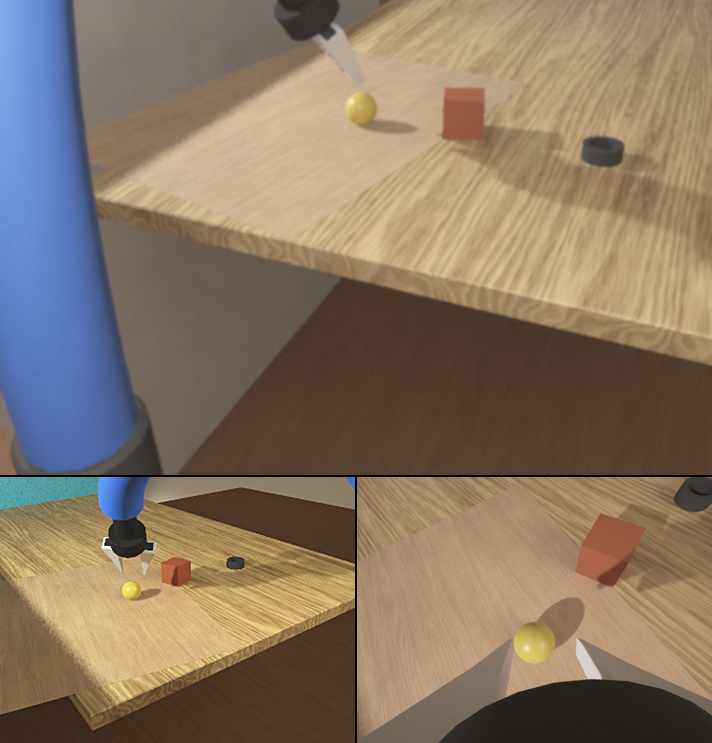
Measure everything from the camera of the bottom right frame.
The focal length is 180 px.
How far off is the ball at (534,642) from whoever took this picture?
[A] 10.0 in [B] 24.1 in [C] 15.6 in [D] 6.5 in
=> D
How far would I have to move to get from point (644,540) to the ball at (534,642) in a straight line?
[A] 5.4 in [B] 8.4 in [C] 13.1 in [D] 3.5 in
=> B
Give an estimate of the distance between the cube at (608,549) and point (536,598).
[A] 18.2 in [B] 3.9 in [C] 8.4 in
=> B
